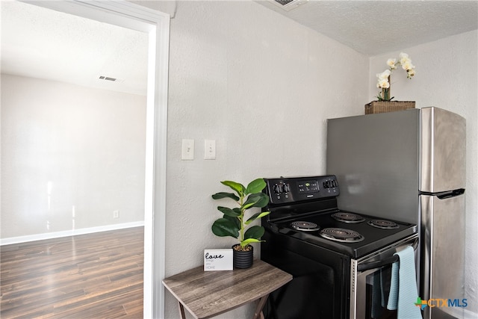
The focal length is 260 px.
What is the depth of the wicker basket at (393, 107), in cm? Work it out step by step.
Endpoints: (364, 108), (415, 103)
Real size ≈ 40.1 cm
Apparent size = √((415 - 364)² + (108 - 103)²) = 51 px
Depth = focal length × real size / apparent size = 260 × 40.1 / 51 = 204.4 cm
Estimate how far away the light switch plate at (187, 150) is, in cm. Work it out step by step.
Endpoints: (188, 139), (187, 160)
Real size ≈ 11.7 cm
Apparent size = √((188 - 187)² + (160 - 139)²) = 21 px
Depth = focal length × real size / apparent size = 260 × 11.7 / 21 = 144.9 cm
